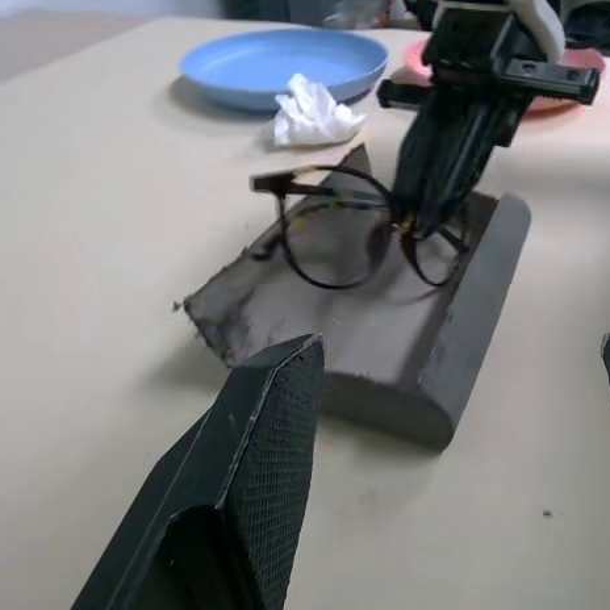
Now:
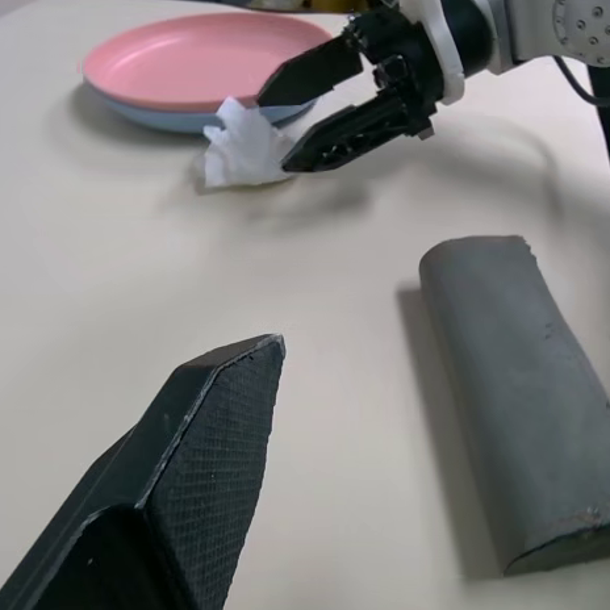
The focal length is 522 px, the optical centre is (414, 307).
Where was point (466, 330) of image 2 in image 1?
[483, 228]
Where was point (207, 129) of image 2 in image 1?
[277, 97]
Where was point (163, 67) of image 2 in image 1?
[245, 66]
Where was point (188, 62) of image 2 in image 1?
[265, 63]
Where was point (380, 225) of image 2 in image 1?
hidden
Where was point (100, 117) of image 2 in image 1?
[192, 101]
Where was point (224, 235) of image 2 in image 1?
hidden
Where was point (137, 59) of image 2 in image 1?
[224, 60]
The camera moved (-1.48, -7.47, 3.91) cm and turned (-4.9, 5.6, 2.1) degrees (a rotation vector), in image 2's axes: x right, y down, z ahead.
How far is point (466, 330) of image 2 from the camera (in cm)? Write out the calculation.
In image 1: (483, 228)
Lens distortion: small
Without the rotation = (483, 228) rotated by (4.9, -5.6, -2.1) degrees = (429, 181)
Shift in y = 181 - 330 = -149 px
Pixels from centre = 181 - 307 = -126 px
Depth = (focal length * move down - pixels from centre * move ahead) / shift = (522 * (-7.47) - (-126) * 3.91) / (-149) = (-3899.34 - (-492.66)) / (-149) = -3406.68 / (-149) = 22.9 cm
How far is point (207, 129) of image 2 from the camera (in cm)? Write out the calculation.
In image 1: (277, 97)
Lens distortion: small
Without the rotation = (277, 97) rotated by (4.9, -5.6, -2.1) degrees = (205, 42)
Shift in y = 42 - 129 = -87 px
Pixels from centre = 42 - 307 = -265 px
Depth = (focal length * move down - pixels from centre * move ahead) / shift = (522 * (-7.47) - (-265) * 3.91) / (-87) = (-3899.34 - (-1036.15)) / (-87) = -2863.19 / (-87) = 32.9 cm
